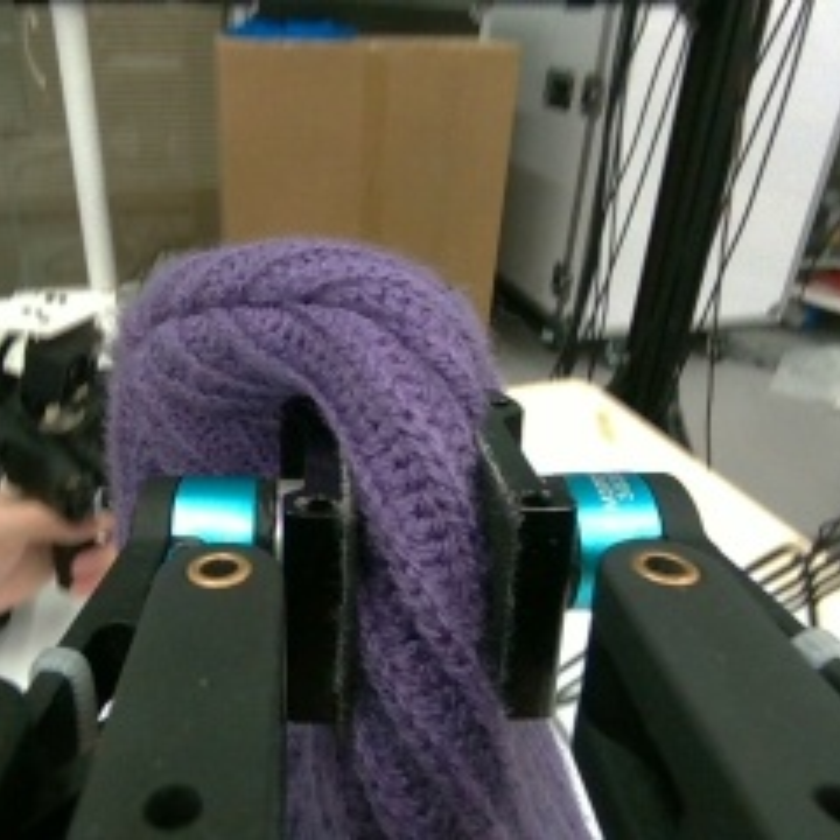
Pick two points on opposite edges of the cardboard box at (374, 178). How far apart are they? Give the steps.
Physical size ≈ 71.7 cm
Endpoints: (222, 178), (505, 178)
Apparent size = 505 - 222 = 283 px
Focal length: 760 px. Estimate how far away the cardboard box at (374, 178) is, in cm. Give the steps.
Depth = focal length * physical size / apparent size = 760 * 71.7 / 283 = 192.6 cm
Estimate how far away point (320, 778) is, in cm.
9.4
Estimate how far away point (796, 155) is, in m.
2.12
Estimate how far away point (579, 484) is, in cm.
8.7
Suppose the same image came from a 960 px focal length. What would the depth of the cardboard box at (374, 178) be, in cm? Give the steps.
Depth = focal length * physical size / apparent size = 960 * 71.7 / 283 = 243.2 cm
